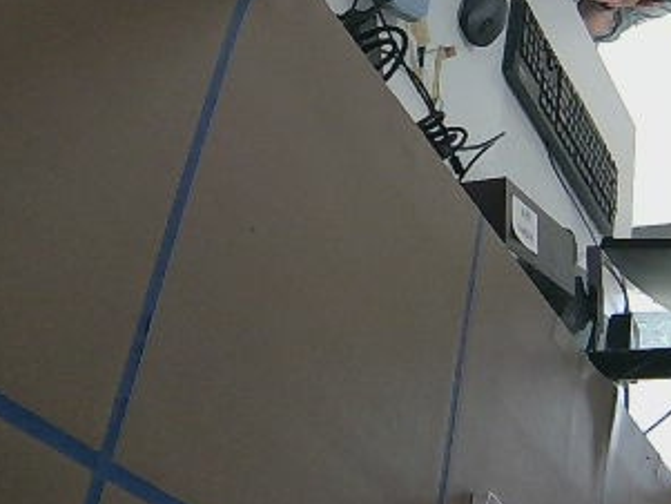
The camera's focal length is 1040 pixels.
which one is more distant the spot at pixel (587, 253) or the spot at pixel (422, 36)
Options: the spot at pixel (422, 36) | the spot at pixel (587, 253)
the spot at pixel (587, 253)
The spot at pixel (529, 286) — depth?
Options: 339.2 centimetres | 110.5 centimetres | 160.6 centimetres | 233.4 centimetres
110.5 centimetres
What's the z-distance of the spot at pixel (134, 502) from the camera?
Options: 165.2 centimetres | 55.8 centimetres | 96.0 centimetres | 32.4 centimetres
55.8 centimetres
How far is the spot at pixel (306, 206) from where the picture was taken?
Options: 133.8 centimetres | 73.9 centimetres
73.9 centimetres
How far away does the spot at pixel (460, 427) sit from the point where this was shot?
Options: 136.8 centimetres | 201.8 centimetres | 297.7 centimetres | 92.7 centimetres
92.7 centimetres
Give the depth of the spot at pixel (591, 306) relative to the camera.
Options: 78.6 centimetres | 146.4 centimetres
146.4 centimetres
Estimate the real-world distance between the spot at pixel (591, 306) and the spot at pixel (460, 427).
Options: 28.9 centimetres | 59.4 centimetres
59.4 centimetres
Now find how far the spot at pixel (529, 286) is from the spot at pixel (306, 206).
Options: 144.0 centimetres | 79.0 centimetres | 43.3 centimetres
43.3 centimetres
